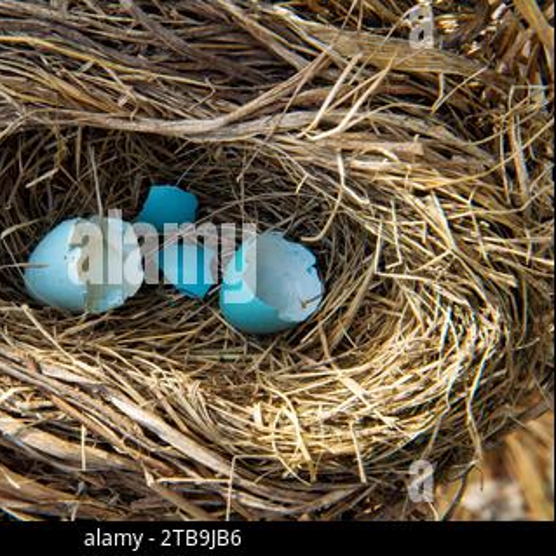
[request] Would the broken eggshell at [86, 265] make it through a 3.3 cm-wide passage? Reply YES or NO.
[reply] YES
